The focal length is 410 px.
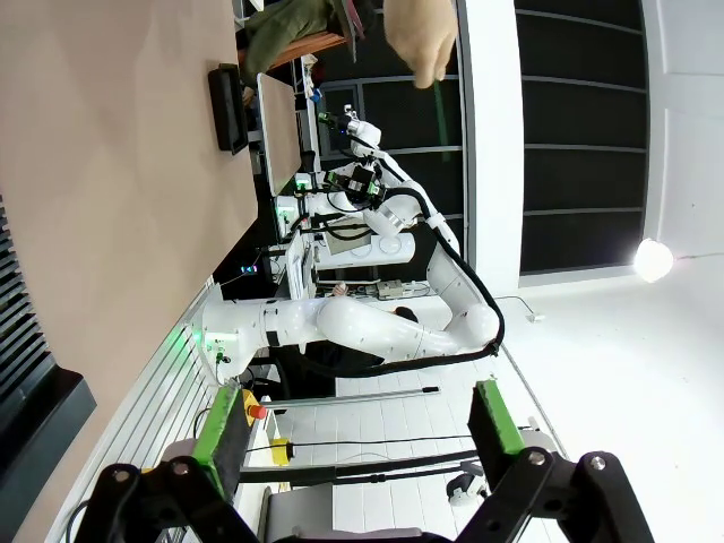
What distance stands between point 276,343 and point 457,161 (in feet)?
14.07

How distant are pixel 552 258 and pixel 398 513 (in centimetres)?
399.8

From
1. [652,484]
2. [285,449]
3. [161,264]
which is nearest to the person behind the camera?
[161,264]

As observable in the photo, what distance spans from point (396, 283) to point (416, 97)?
2338mm

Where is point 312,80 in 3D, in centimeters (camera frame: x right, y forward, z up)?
(-53.3, 410.6, 214.5)

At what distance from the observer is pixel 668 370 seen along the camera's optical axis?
3.23m

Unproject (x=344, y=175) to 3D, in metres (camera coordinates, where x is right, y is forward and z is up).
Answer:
(-0.042, 0.990, 0.251)

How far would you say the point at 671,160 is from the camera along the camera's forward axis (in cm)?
412.0

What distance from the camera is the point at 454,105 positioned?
447.8 cm

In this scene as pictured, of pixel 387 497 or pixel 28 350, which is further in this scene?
pixel 387 497

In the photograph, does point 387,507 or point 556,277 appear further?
point 556,277

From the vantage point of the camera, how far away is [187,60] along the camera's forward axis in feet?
1.90

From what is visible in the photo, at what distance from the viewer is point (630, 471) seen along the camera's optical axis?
2365 millimetres

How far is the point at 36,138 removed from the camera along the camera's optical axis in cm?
24.7

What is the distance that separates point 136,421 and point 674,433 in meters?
3.71

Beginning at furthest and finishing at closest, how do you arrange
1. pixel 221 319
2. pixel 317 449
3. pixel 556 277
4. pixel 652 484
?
pixel 556 277 → pixel 317 449 → pixel 652 484 → pixel 221 319

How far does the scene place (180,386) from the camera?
78.3 cm

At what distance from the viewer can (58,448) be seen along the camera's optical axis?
201mm

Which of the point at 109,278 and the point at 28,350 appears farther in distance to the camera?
the point at 109,278

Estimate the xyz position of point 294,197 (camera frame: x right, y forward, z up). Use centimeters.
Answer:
(-35.0, 209.8, 41.9)

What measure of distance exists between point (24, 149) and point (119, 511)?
304 mm

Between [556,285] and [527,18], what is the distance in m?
3.50

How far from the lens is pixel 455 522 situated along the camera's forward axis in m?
2.36
